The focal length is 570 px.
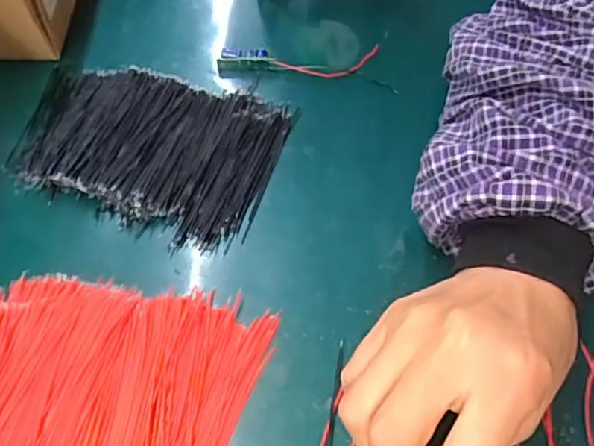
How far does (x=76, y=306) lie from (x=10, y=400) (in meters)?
0.05

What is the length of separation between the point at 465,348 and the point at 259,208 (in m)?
0.17

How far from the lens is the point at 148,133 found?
0.36 metres

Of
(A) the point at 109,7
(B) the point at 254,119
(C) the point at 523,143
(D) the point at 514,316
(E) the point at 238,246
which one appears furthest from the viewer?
(A) the point at 109,7

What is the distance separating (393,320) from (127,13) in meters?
0.34

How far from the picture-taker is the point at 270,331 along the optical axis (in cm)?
31.5

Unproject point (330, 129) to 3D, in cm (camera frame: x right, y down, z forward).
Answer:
(2.3, -6.5, 38.3)

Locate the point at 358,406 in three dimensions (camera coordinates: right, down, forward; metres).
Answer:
(0.025, 0.072, 0.234)

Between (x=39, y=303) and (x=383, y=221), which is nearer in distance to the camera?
(x=39, y=303)

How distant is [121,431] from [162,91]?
0.21 meters

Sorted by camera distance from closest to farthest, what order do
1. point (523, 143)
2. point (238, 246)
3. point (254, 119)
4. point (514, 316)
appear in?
point (514, 316) < point (523, 143) < point (238, 246) < point (254, 119)

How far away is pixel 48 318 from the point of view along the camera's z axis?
304mm

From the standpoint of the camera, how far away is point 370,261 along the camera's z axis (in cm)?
33.7

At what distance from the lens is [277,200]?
359mm

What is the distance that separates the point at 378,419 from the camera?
22.5 cm

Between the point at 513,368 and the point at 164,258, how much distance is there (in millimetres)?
204

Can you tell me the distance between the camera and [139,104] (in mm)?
373

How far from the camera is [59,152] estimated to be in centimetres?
36.0

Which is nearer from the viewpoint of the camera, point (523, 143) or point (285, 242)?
point (523, 143)

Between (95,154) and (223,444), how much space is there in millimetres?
187

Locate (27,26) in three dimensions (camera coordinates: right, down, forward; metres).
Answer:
(-0.187, -0.137, 0.384)

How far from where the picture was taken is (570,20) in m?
0.32

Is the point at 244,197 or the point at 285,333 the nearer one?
the point at 285,333
